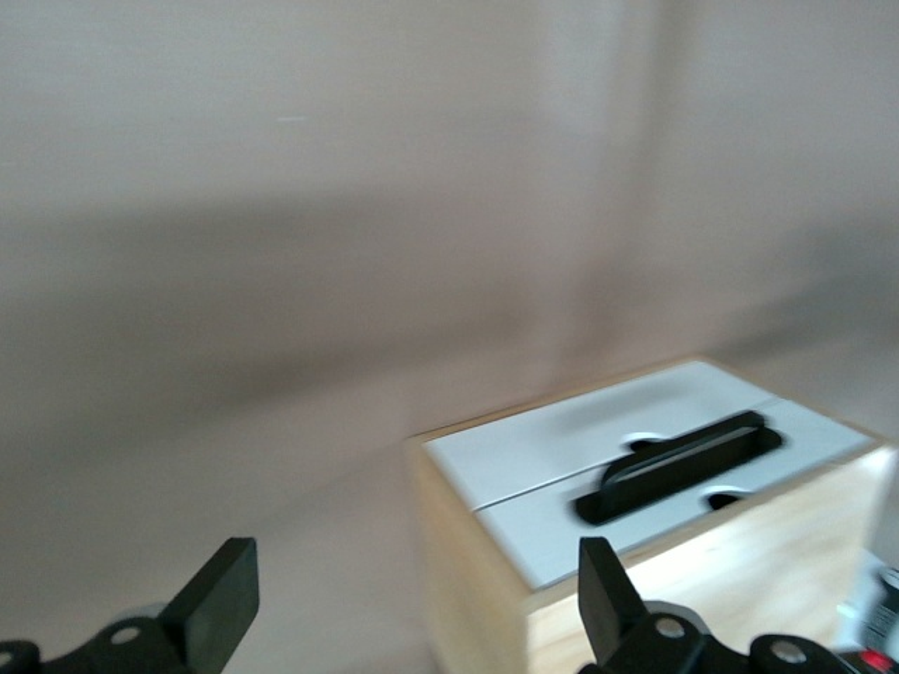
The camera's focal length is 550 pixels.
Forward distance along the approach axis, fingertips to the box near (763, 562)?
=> 22.5 cm
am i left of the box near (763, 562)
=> yes
